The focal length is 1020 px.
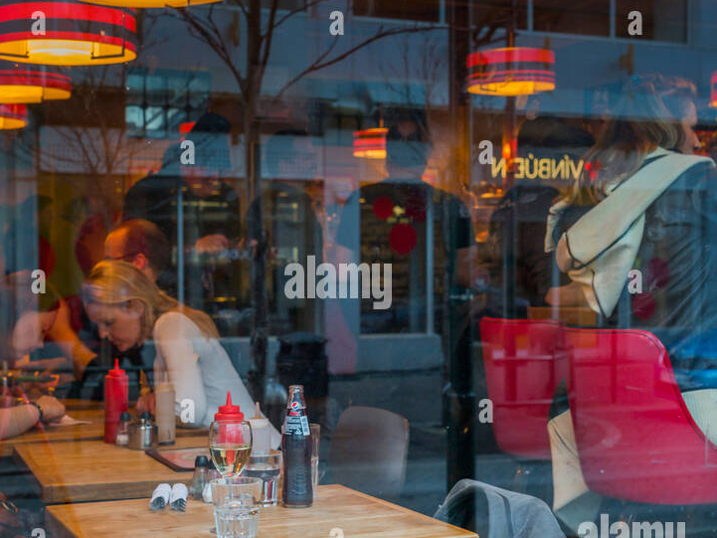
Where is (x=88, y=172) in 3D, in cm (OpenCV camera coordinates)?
(-268, -95, 1014)

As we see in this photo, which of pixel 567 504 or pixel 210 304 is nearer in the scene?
pixel 567 504

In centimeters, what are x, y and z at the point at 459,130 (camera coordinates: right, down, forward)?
(40, -54, 409)

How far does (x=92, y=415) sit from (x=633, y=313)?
1.89 meters

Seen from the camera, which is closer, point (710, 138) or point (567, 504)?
point (567, 504)

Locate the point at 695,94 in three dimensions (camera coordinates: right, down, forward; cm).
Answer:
(113, -58, 349)

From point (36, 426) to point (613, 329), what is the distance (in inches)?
71.4

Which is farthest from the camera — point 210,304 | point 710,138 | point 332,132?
point 332,132

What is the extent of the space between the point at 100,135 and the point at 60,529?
27.6 ft

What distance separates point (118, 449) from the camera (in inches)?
115

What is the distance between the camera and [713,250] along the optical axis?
10.4 feet

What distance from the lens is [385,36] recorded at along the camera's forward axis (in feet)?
33.7

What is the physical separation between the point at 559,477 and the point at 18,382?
2239 mm

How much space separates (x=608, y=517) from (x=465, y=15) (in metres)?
2.09

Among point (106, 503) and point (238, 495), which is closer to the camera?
point (238, 495)

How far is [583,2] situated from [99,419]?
10.1 metres

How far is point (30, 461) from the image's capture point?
2826 mm

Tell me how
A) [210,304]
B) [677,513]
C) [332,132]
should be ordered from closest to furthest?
[677,513] < [210,304] < [332,132]

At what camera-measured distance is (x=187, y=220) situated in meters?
11.2

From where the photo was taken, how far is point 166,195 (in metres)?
11.1

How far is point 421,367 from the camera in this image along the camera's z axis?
9.98 m

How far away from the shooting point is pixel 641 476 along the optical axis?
9.34 ft

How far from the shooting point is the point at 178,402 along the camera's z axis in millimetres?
3268
